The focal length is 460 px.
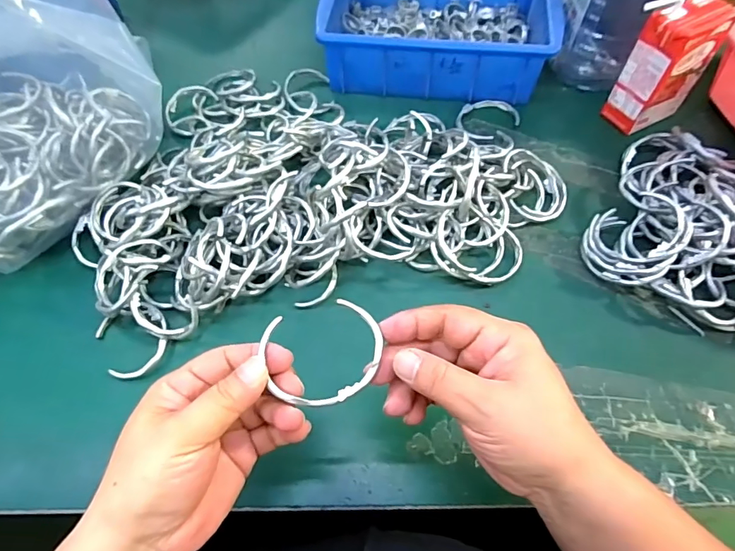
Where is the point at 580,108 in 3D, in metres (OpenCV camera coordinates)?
(0.229, -0.180, 0.500)

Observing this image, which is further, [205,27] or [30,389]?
[205,27]

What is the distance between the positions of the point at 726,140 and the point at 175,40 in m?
0.633

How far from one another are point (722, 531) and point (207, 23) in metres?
1.313

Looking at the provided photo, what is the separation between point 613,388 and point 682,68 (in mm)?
302

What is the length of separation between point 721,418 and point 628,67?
318mm

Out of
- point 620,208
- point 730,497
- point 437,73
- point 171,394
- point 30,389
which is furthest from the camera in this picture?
point 437,73

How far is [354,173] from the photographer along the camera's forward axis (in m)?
0.391

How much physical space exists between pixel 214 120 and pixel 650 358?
463 mm

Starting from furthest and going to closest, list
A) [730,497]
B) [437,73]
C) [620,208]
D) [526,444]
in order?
[437,73], [620,208], [730,497], [526,444]

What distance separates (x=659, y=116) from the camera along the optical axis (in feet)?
1.554

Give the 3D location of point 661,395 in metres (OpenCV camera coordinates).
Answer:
(0.218, 0.089, 0.347)

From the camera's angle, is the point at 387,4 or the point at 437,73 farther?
the point at 387,4

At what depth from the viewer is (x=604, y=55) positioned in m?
0.496

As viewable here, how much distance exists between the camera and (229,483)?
0.246m

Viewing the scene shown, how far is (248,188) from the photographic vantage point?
15.69 inches

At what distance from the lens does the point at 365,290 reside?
391 millimetres

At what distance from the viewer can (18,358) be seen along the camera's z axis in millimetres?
368

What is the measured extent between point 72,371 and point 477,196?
366 millimetres

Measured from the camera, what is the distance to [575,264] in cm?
40.3

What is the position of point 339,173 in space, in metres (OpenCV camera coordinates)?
(-0.024, -0.084, 0.377)

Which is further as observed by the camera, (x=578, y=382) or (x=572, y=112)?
(x=572, y=112)

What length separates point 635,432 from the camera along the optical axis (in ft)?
1.097
